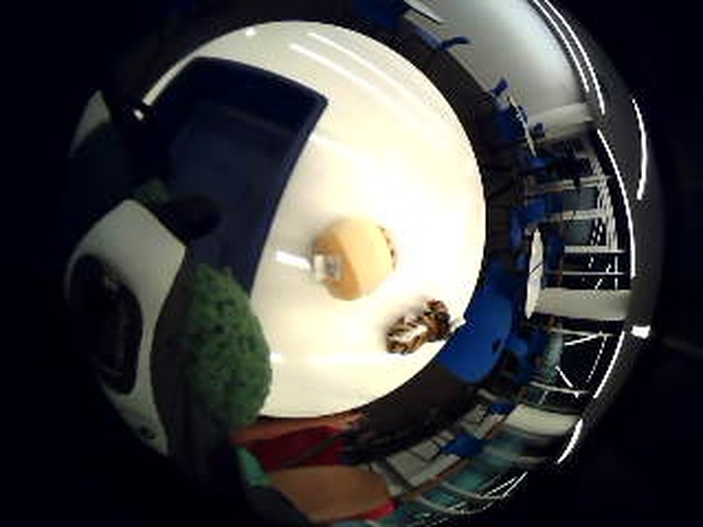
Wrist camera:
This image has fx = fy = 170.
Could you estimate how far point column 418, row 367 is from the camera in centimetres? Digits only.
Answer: 39.4
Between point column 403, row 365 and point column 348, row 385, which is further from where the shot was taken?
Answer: point column 403, row 365
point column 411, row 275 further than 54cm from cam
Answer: no
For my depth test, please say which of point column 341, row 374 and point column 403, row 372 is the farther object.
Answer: point column 403, row 372
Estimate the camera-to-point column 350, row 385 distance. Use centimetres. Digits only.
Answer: 28.7
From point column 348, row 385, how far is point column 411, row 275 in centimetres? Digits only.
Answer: 27.0
